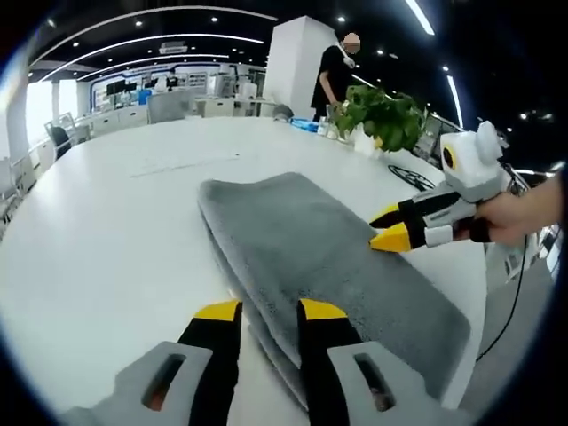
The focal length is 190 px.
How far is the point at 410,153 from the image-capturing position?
1274mm

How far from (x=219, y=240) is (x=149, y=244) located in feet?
0.279

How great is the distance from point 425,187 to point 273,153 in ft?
1.875

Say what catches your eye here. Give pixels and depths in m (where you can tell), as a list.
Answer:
- gray towel (328, 266): 0.155 m
- white tabletop (98, 240)
- leafy potted plant (383, 115): 0.509 m
- person (335, 75): 1.230 m

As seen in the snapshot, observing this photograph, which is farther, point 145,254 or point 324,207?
point 324,207

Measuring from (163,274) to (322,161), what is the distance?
17.38 inches

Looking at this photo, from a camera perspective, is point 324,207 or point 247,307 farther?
point 324,207

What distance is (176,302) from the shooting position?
0.426 ft

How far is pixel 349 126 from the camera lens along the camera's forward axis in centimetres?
59.7

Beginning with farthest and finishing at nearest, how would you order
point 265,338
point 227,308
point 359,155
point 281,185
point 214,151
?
1. point 359,155
2. point 214,151
3. point 281,185
4. point 265,338
5. point 227,308

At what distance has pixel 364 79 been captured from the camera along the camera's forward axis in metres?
4.115

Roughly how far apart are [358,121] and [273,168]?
420 millimetres

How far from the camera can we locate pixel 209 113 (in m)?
2.117

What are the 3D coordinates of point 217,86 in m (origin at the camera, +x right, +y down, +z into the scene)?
(-1.051, -2.250, 2.579)

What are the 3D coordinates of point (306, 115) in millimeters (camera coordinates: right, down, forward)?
(498, -1775, 2971)

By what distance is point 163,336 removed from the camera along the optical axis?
0.102 m

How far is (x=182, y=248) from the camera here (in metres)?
0.176

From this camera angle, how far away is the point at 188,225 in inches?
8.03
